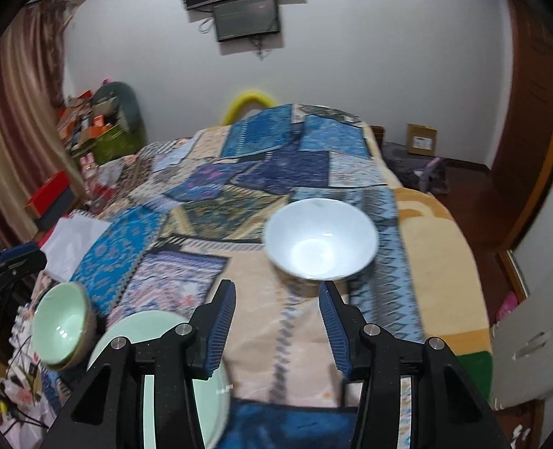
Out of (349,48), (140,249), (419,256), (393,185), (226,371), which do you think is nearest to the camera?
(226,371)

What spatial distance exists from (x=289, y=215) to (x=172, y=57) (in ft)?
5.27

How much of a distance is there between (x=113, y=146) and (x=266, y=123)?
128.2cm

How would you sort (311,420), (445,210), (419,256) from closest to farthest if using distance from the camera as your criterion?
(311,420) < (419,256) < (445,210)

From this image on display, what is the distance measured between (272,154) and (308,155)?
152 mm

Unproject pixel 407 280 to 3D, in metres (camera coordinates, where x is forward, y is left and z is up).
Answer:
(0.244, -0.165, -0.069)

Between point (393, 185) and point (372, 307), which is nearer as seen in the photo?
point (372, 307)

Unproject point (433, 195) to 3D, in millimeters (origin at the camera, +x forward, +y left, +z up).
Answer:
(1228, -1042, 205)

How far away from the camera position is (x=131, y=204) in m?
0.60

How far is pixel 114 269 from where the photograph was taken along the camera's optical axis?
33.2 cm

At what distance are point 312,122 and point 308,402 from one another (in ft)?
2.30

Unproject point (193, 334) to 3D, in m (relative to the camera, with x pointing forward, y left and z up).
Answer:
(0.070, 0.029, -0.039)

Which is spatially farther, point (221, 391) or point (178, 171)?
point (178, 171)

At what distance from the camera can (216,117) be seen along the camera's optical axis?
4.844ft

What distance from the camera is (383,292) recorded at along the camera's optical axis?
0.781 ft

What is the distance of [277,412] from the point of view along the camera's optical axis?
16.2cm

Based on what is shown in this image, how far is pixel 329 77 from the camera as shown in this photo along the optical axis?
1223 millimetres

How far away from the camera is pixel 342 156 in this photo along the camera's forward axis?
53.2 centimetres

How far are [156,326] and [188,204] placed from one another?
249 millimetres

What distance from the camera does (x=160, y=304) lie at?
0.848 ft

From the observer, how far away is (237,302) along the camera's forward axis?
25.7cm

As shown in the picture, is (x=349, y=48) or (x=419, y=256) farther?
(x=349, y=48)

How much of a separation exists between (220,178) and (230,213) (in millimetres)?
159
